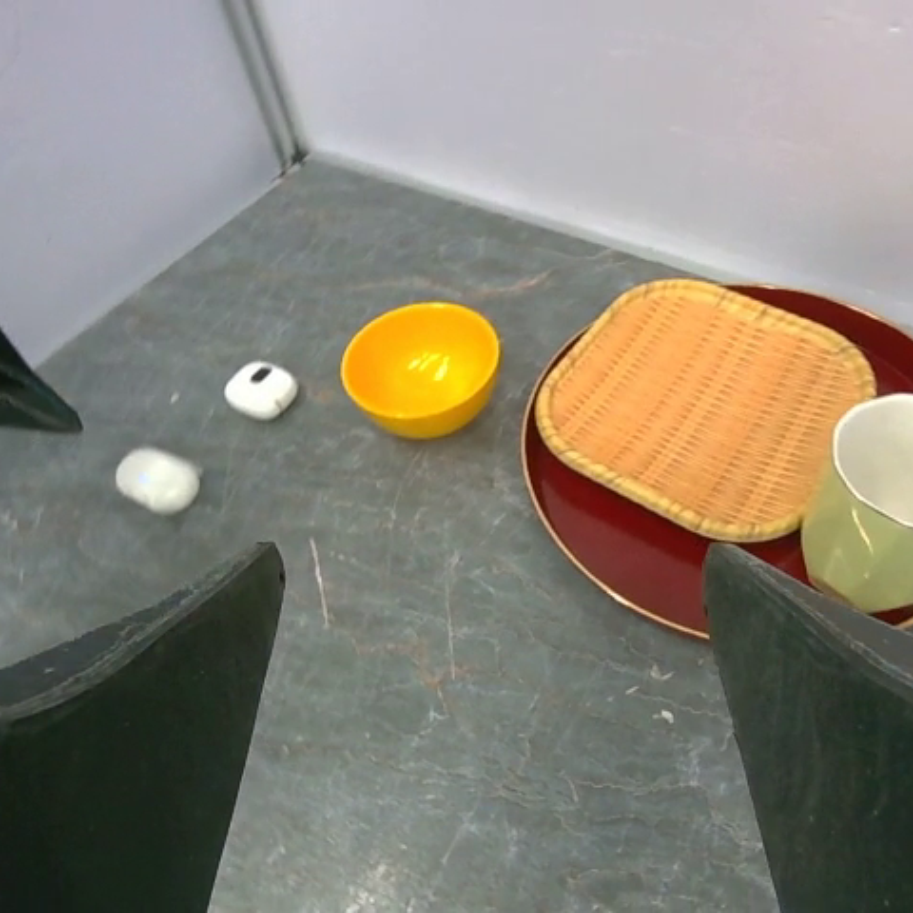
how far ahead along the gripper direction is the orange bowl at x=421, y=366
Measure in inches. 13.1 in
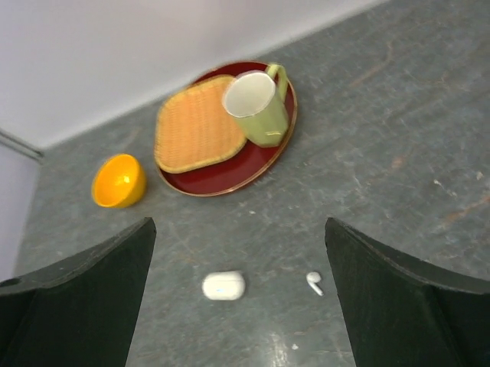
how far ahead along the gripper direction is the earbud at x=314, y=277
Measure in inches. 3.3 in
